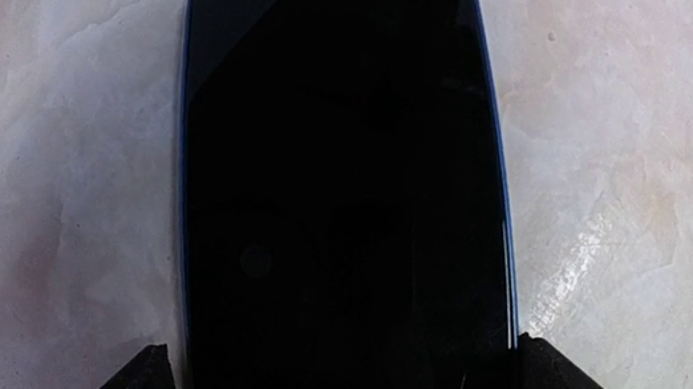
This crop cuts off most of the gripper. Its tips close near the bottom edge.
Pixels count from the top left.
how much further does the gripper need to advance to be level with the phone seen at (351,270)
0.013 m
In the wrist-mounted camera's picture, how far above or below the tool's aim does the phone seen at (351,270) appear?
Up: 0.019 m
